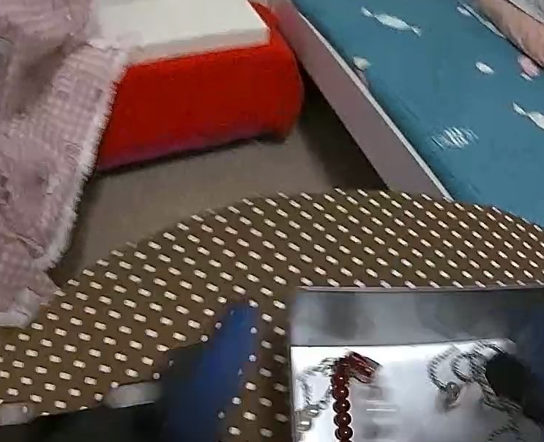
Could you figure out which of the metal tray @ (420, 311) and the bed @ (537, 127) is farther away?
The bed is more distant.
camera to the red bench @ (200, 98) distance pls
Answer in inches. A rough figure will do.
I'd say 45 inches.
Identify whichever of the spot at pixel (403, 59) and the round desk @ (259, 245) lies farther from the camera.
The spot at pixel (403, 59) is the more distant one.
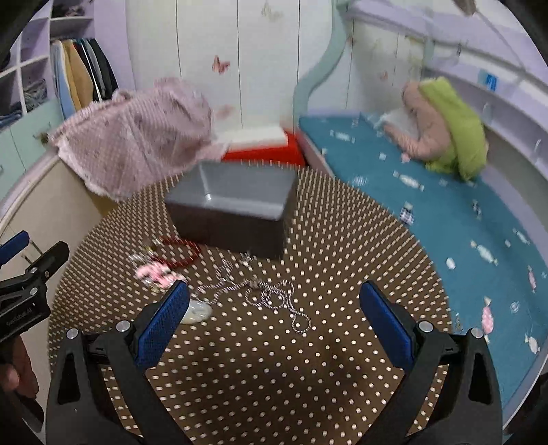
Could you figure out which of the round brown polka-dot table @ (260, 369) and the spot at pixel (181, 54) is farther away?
The spot at pixel (181, 54) is more distant.
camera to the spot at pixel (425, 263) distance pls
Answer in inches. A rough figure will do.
I'd say 9 inches.
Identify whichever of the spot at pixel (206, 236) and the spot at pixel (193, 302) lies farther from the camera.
The spot at pixel (206, 236) is the more distant one.
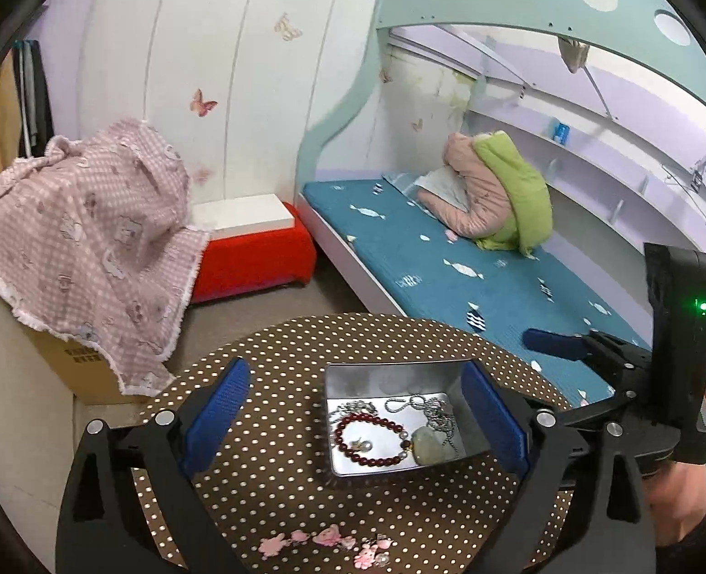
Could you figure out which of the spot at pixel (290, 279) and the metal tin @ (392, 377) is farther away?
The spot at pixel (290, 279) is more distant.
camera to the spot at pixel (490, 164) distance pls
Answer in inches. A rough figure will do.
I'd say 43 inches.
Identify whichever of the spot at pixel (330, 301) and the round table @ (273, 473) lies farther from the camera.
The spot at pixel (330, 301) is the more distant one.
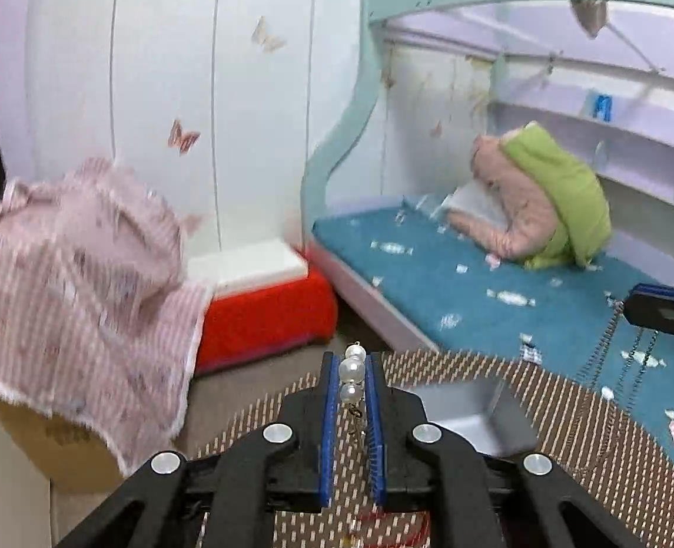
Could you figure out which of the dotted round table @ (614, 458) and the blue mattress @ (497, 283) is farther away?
The blue mattress is more distant.
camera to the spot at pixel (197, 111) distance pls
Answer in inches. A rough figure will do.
I'd say 47 inches.
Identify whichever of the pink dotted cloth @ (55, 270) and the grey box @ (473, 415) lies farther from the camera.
The pink dotted cloth is the more distant one.
